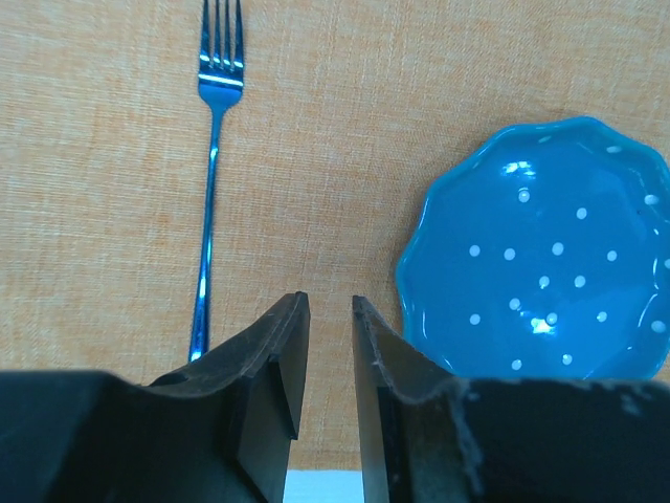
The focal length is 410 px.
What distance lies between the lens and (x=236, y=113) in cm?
22.8

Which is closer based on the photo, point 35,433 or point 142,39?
point 35,433

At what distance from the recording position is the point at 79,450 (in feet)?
0.100

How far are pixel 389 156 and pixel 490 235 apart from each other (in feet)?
0.259

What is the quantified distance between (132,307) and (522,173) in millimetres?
245

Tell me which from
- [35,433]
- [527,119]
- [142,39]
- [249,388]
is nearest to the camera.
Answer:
[35,433]

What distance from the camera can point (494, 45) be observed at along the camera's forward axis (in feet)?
0.780

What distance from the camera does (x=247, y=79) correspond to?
0.741 ft

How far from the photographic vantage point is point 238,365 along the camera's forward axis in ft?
0.270

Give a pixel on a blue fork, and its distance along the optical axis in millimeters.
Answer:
(213, 157), 226 millimeters

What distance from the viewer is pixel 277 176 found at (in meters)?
0.235

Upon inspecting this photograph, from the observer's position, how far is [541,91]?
9.69 inches

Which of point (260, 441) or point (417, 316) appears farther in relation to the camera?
point (417, 316)

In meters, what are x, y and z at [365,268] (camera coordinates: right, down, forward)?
(0.016, 0.008, 0.250)

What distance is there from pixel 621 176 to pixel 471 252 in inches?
4.27

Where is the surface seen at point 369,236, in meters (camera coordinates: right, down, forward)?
(0.018, -0.012, 0.247)

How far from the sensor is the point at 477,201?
24.8 cm

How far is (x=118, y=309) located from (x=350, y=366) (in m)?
0.141
